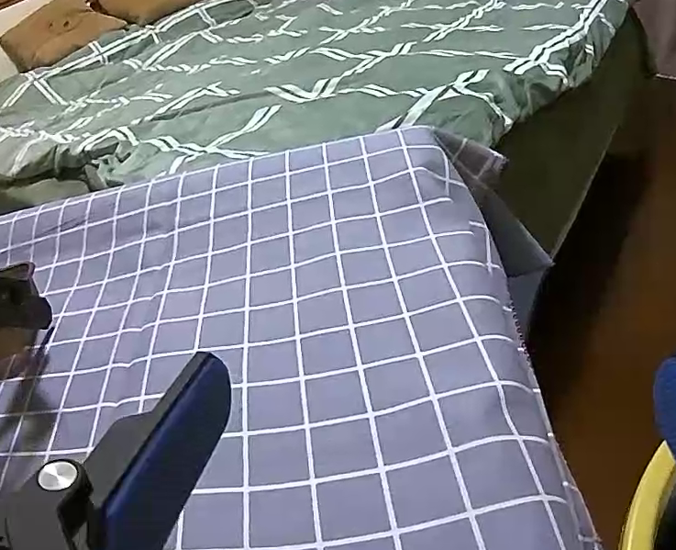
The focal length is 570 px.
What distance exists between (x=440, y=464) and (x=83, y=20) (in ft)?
7.975

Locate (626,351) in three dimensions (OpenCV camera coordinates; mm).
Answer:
(657, 192, 1178)

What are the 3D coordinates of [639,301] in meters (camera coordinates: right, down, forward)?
(0.761, 0.084, 1.293)

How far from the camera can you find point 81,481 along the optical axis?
3.06 inches

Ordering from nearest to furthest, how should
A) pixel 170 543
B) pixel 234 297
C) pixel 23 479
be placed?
pixel 170 543 < pixel 23 479 < pixel 234 297

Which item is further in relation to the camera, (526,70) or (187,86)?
(187,86)

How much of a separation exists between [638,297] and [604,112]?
0.509m

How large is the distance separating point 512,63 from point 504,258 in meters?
0.724

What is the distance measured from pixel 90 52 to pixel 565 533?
2213 millimetres

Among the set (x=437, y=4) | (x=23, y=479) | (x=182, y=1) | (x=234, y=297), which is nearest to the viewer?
(x=23, y=479)

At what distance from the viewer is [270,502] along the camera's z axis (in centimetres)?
19.9

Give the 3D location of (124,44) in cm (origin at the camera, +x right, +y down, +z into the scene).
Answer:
(-86.9, -85.6, 196.7)

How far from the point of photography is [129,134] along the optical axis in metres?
1.131

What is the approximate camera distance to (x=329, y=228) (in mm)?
332

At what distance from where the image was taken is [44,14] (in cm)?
198.4

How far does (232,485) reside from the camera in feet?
0.684

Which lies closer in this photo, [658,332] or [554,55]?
[554,55]

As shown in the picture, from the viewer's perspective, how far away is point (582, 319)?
51.16 inches

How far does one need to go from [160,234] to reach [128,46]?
195.3 centimetres

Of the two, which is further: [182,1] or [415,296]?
[182,1]

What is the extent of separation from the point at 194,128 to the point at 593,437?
102.5 cm

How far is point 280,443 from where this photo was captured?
0.726 ft

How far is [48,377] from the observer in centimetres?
28.3
